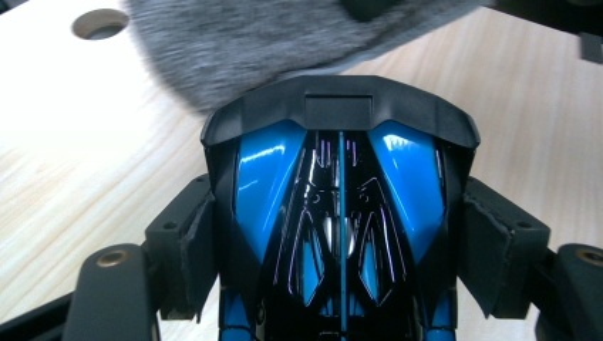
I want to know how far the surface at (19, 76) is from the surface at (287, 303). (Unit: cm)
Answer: approximately 31.3cm
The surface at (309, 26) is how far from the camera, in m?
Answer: approximately 0.132m
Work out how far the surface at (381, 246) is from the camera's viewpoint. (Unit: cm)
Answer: approximately 7.2cm
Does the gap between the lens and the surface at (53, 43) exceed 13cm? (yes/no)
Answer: yes
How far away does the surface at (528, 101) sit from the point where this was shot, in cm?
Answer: approximately 27.0cm
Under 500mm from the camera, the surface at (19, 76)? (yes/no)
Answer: yes
